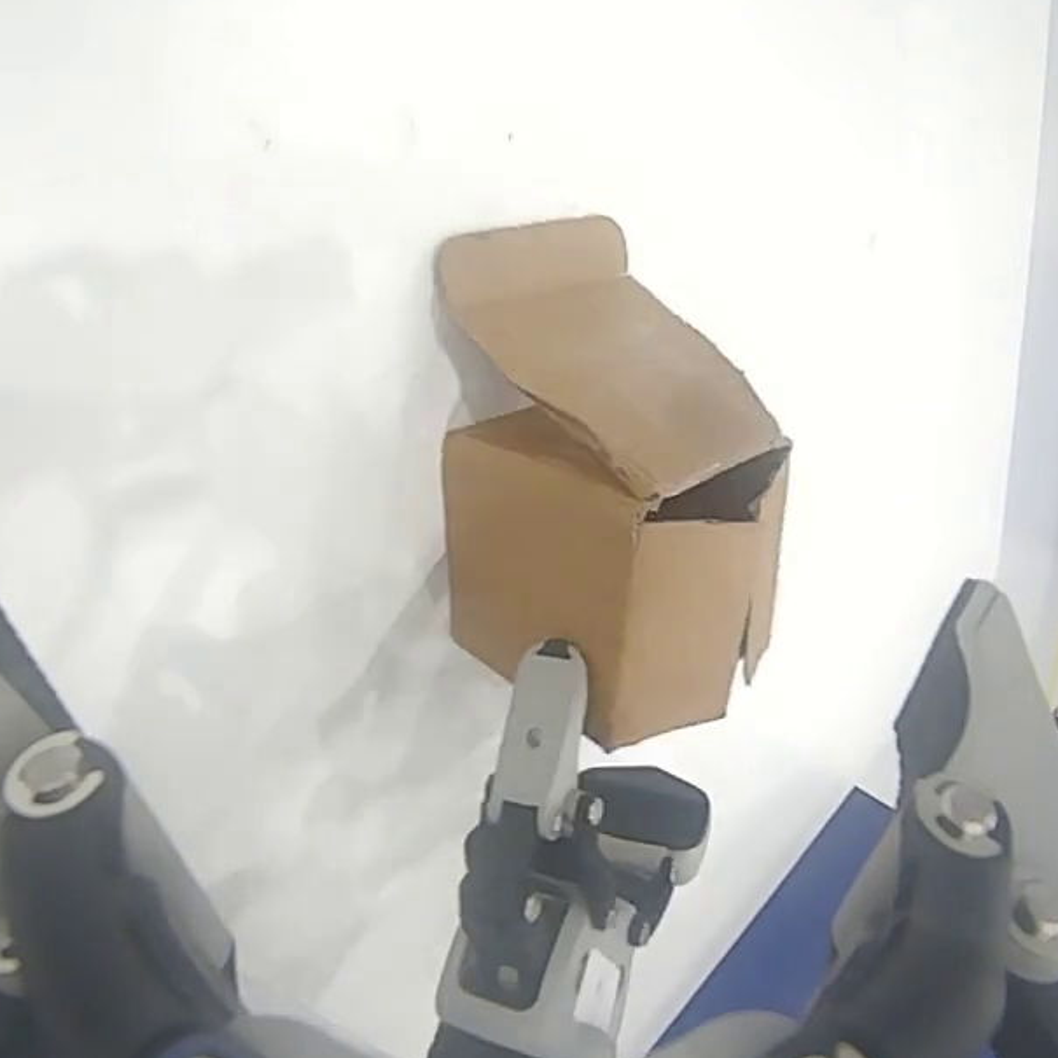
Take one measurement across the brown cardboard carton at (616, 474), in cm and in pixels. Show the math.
Real size ≈ 17.1 cm
Edge pixels: (610, 219), (623, 743)
Apparent size = √((623 − 610)² + (743 − 219)²) = 524 px
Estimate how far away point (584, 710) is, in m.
0.255
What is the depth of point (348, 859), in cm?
31.7
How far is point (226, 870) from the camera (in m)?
0.278
